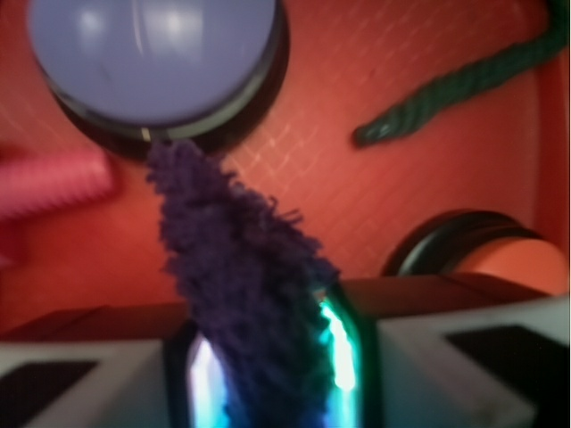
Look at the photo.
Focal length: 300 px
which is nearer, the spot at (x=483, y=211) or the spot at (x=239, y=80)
The spot at (x=239, y=80).
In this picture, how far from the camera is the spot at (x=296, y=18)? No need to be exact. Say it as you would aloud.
Eleven centimetres.
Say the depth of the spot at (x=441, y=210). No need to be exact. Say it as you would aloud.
Thirteen centimetres.
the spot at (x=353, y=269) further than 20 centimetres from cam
No.
